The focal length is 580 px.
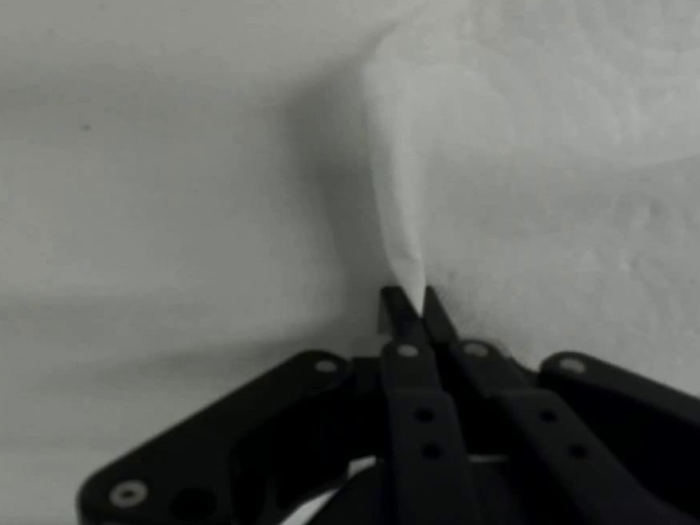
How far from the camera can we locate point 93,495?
8.1 cm

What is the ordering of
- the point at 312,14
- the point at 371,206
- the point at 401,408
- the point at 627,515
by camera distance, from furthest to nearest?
the point at 371,206 > the point at 312,14 > the point at 401,408 > the point at 627,515

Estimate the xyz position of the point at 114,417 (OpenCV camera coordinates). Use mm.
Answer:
(-76, 50, 183)

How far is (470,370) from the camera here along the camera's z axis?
12.3 cm

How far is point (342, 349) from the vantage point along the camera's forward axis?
18.0 centimetres

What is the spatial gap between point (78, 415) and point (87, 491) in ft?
0.37

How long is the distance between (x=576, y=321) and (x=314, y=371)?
89 millimetres

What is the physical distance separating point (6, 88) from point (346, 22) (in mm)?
82

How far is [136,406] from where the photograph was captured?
182 millimetres

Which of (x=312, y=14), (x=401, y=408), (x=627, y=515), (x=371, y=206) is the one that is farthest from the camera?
(x=371, y=206)

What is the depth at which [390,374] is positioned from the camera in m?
0.12

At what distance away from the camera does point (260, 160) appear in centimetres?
14.9

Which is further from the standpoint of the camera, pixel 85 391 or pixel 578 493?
pixel 85 391

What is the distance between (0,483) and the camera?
7.51 inches

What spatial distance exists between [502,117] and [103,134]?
3.88 inches

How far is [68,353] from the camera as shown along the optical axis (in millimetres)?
170

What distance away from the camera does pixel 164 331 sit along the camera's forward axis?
0.17 metres

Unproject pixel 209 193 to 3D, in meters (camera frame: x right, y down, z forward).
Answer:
(-0.037, -0.018, 0.152)

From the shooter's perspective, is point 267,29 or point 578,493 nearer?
point 578,493

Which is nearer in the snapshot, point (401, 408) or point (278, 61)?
point (401, 408)

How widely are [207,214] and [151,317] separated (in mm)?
38

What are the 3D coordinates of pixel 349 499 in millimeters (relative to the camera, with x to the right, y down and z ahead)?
(0, 35, 88)
